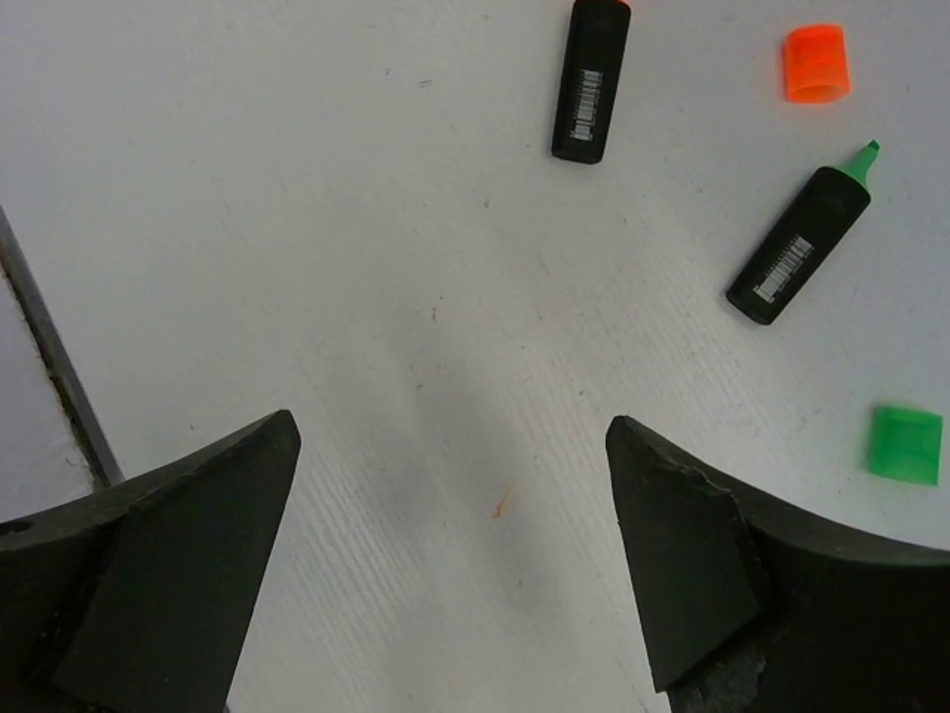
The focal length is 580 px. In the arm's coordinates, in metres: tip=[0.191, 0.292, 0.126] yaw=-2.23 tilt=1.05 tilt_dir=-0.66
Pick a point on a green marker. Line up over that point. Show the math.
Green marker: pixel (833, 199)
Spot straight below the gripper: (459, 442)
Error right in the picture ≈ 0.165 m
Error up in the picture ≈ 0.106 m
Picture right, in the arm's axes = (cos(yaw), sin(yaw)) = (cos(-2.23), sin(-2.23)) = (-0.612, -0.790)
Picture up, in the arm's axes = (-sin(yaw), cos(yaw)) = (0.790, -0.612)
Move = error right × picture right + error up × picture up = 0.165 × (-0.612, -0.790) + 0.106 × (0.790, -0.612) = (-0.017, -0.195) m
New position = tip + move = (0.191, 0.292) + (-0.017, -0.195) = (0.174, 0.097) m
Length of the move = √((-0.017)² + (-0.195)²) = 0.196 m
Lined up before moving (within 0.02 m)? 0.196 ≥ 0.02, so no
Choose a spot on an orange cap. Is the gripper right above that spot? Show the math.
Orange cap: pixel (817, 60)
Spot straight below the gripper: (459, 442)
Error right in the picture ≈ 0.163 m
Error up in the picture ≈ 0.175 m
Picture right, in the arm's axes = (cos(yaw), sin(yaw)) = (cos(-2.23), sin(-2.23)) = (-0.612, -0.790)
Picture up, in the arm's axes = (-sin(yaw), cos(yaw)) = (0.790, -0.612)
Move = error right × picture right + error up × picture up = 0.163 × (-0.612, -0.790) + 0.175 × (0.790, -0.612) = (0.038, -0.236) m
New position = tip + move = (0.191, 0.292) + (0.038, -0.236) = (0.229, 0.056) m
Length of the move = √(0.038² + (-0.236)²) = 0.239 m
Lined up (within 0.02 m)? 0.239 ≥ 0.02, so no
